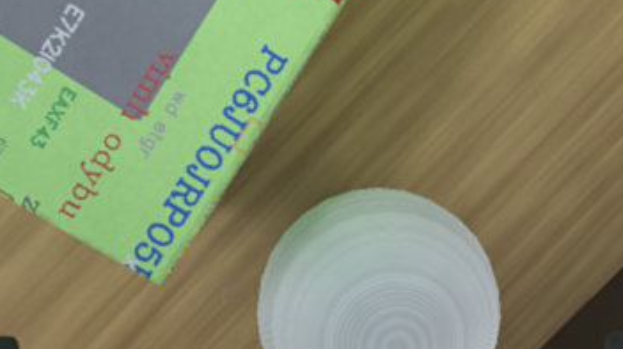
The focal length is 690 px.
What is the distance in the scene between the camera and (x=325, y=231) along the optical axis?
147 millimetres

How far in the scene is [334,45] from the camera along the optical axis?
0.18 metres

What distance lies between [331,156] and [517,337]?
75mm

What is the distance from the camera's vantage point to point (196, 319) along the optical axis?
19.0 centimetres

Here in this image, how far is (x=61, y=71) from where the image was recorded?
101 mm

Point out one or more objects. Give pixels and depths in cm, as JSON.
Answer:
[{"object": "ball", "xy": [378, 307], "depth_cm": 13.5}]

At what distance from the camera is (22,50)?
0.10 metres

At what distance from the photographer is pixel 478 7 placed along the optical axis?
18.6cm

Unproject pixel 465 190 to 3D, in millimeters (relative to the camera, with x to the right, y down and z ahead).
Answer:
(43, 4, 190)

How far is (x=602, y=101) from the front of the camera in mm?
189

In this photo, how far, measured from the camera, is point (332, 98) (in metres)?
0.19

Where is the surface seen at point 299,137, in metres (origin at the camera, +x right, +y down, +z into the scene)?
(-0.003, -0.010, 0.187)
